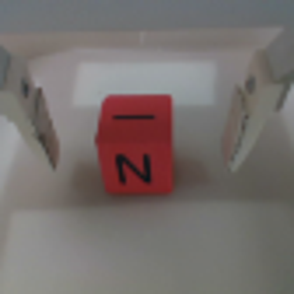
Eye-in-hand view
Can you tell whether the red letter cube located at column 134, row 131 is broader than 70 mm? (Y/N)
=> N
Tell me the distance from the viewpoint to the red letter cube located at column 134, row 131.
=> 164 mm
